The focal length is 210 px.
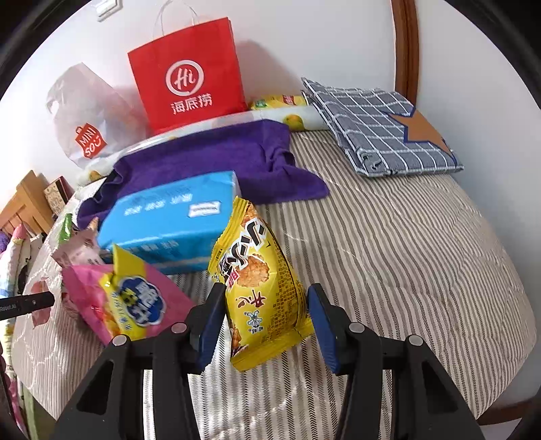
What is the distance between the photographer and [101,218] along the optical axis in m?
0.223

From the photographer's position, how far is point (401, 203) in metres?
0.229

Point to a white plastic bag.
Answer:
(88,118)

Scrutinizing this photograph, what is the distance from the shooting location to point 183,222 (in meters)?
0.159

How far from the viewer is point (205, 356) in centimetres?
6.6

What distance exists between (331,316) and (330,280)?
0.323 ft

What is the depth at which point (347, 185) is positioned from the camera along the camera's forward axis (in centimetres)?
26.1

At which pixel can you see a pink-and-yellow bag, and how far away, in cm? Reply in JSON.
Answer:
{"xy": [128, 301], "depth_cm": 11.6}

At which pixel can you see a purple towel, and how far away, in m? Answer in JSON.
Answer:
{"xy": [216, 158], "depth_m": 0.334}

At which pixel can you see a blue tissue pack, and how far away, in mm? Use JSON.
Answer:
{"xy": [168, 220], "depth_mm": 162}

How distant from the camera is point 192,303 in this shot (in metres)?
0.157

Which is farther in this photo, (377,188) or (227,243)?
(377,188)

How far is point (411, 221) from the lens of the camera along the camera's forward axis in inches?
8.22

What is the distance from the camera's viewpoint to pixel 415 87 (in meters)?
0.366

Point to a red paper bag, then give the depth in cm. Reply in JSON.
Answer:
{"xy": [189, 78], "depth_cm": 31.7}

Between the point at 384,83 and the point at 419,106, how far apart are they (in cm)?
12.4

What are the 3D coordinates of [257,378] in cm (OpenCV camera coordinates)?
(-0.7, 10.5, 12.7)

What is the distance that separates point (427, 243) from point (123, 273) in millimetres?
292

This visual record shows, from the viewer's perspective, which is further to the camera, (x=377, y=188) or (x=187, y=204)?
(x=377, y=188)

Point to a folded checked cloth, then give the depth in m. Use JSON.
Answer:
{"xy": [378, 128], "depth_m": 0.305}

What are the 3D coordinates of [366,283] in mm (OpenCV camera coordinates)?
(88, 43, 167)

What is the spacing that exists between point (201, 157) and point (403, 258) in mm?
351

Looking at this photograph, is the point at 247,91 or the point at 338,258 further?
the point at 247,91
